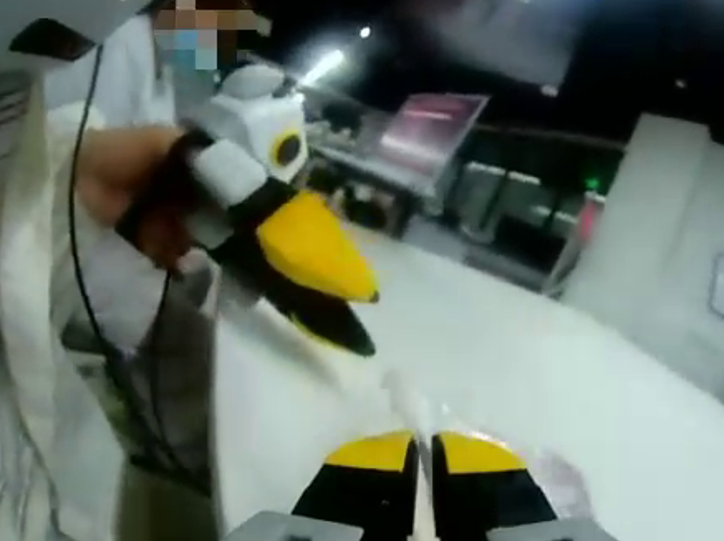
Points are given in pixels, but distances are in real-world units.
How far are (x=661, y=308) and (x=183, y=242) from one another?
10.395 ft

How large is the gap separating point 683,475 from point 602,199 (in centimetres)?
328.9

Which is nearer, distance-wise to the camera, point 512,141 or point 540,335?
point 540,335

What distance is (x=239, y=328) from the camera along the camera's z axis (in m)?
0.187

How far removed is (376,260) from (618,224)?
9.625 ft

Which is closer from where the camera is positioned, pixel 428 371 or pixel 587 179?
pixel 428 371

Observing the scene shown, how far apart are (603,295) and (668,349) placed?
0.760 m

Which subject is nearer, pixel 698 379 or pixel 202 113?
pixel 202 113

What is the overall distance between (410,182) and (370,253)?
0.231m

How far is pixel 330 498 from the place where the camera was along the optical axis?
6.8cm

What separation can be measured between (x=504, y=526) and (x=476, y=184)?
4.500 meters

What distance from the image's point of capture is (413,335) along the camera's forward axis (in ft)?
0.936

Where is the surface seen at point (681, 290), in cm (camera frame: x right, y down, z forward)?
(255.3, 17.0, 195.9)

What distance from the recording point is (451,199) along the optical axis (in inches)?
172.39

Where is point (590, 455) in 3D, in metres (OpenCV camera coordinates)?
(0.151, 0.130, 0.178)

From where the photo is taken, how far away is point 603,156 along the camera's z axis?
2891 mm

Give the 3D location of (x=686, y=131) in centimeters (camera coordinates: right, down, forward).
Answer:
(279.1, -126.3, 190.2)

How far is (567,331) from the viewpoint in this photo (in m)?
0.615

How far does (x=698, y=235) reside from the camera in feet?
6.204

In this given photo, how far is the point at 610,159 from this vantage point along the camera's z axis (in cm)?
281.5

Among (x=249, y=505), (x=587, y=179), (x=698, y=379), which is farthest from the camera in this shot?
(x=587, y=179)

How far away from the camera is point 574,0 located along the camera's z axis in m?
0.505

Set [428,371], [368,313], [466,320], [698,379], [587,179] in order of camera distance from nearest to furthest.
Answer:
[428,371] → [368,313] → [466,320] → [698,379] → [587,179]
